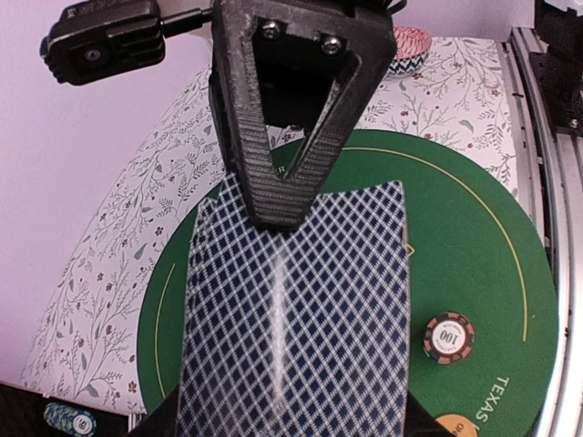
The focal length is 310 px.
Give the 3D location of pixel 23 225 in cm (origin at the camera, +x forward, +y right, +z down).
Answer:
(42.6, -48.8, 1.9)

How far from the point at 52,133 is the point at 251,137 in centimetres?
57.7

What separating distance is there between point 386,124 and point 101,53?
1.221 feet

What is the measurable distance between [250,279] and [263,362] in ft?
0.070

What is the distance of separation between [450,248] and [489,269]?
4.5 centimetres

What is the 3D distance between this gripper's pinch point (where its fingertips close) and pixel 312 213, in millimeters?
53

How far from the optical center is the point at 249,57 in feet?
0.311

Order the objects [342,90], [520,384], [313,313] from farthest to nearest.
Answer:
1. [520,384]
2. [342,90]
3. [313,313]

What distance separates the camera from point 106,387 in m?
0.331

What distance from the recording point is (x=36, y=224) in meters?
0.450

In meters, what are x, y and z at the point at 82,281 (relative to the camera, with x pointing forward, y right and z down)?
(0.465, -0.371, 0.120)

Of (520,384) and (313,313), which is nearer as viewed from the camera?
(313,313)

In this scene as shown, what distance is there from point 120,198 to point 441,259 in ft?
1.826

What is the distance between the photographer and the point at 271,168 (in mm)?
98

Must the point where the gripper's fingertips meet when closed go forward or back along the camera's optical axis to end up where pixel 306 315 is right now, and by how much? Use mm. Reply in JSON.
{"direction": "back", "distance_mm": 22}

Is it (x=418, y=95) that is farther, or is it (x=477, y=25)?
(x=477, y=25)

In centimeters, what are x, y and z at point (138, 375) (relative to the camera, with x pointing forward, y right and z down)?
(32.5, -19.1, 20.3)

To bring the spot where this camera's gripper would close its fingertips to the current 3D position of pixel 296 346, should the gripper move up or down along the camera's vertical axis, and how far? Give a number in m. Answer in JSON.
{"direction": "up", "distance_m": 0.021}

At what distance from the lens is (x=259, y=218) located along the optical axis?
0.091 meters

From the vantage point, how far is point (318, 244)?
8.4cm

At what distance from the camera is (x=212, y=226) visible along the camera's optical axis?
0.087 m

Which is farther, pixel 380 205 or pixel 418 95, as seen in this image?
pixel 418 95

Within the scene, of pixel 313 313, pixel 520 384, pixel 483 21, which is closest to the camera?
pixel 313 313

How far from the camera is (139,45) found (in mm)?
109

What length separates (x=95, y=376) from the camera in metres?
0.346

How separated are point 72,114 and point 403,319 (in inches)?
25.67

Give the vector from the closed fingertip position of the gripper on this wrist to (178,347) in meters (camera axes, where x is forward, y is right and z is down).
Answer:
(0.234, -0.131, 0.104)
